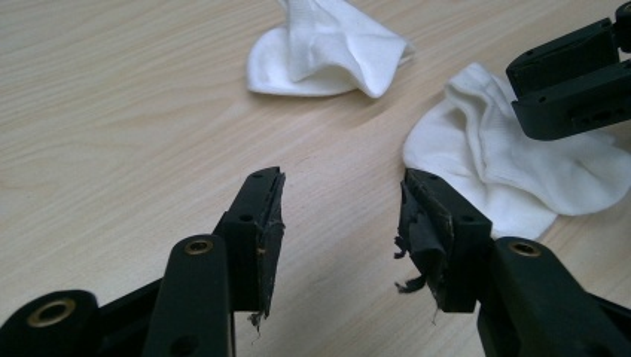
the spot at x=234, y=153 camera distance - 16.6cm.
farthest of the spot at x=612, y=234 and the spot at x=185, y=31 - The spot at x=185, y=31.
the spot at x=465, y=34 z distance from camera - 23.6cm.
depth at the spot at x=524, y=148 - 16.7cm.
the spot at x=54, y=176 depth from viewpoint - 15.4cm.
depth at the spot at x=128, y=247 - 13.6cm.
